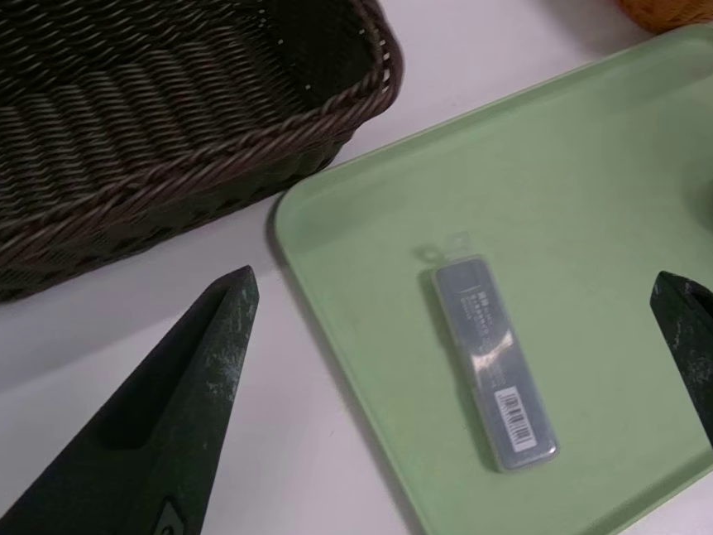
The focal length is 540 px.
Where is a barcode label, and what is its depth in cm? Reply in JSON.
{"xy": [508, 398], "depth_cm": 29.7}
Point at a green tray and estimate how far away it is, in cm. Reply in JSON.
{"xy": [570, 172], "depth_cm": 36.7}
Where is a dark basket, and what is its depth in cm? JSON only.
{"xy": [100, 121], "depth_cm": 34.2}
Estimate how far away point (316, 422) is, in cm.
30.1
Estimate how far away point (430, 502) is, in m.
0.289
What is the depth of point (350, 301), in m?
0.324
